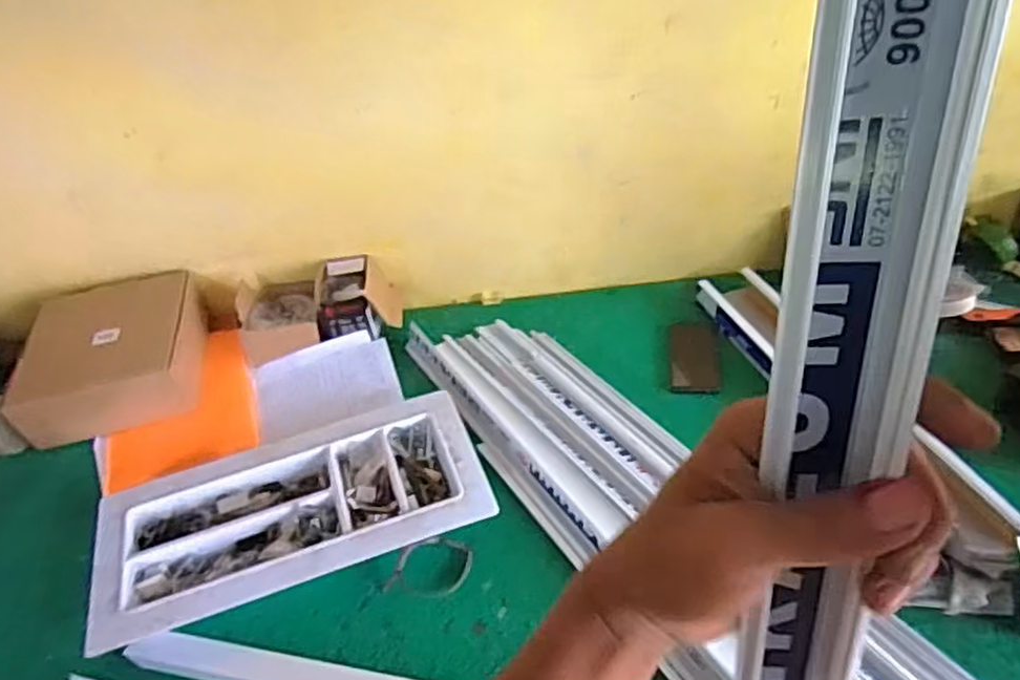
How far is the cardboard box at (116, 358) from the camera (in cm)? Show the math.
Edges: (3, 394), (206, 339)
Physical size ≈ 34.3 cm
Size in pixels = √((206 − 3)² + (394 − 339)²) = 210 px
Focal length ≈ 750 px
Distance = focal length × physical size / size in pixels = 750 × 34.3 / 210 = 122.5 cm
